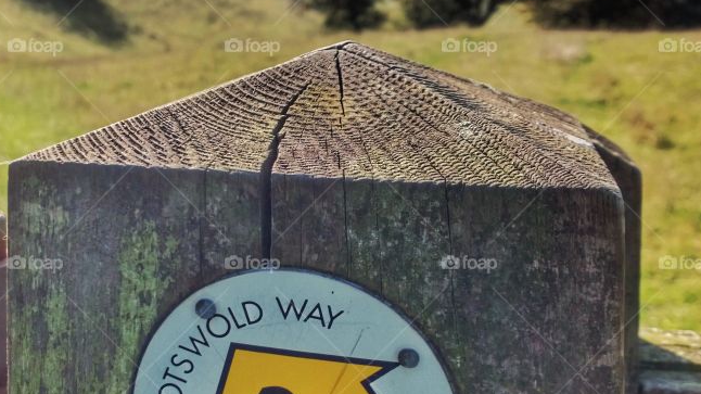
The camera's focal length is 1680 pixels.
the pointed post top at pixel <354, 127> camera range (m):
0.472
